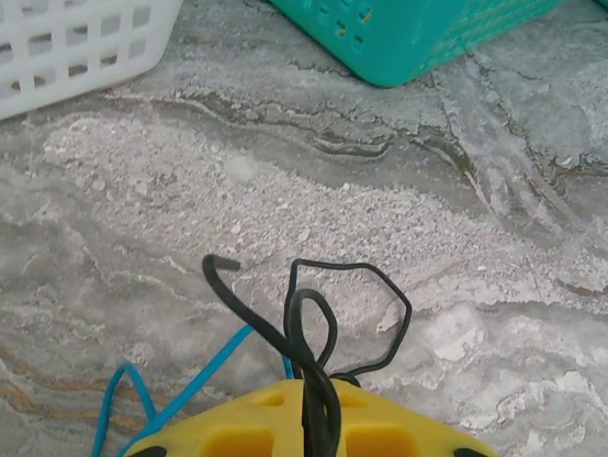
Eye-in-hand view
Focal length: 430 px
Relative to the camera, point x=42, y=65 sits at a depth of 4.9 inches.
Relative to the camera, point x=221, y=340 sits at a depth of 4.7 inches.
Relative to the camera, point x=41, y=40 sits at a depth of 4.6 inches.
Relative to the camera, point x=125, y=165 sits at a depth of 5.7 inches.
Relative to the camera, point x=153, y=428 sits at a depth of 3.9 inches.
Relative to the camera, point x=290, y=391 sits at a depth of 3.2 inches.
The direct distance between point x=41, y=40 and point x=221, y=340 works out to 3.7 inches.
